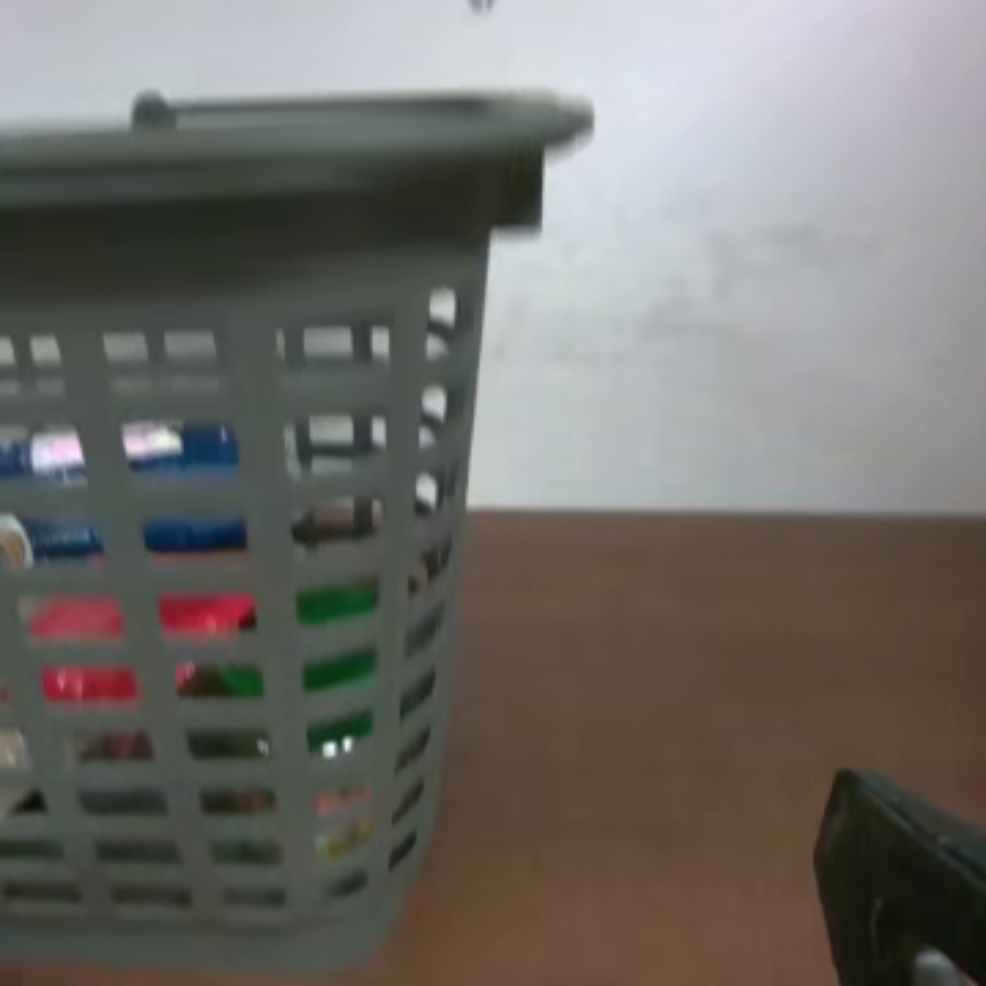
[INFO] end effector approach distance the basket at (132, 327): 11 cm.
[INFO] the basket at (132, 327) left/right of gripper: Left.
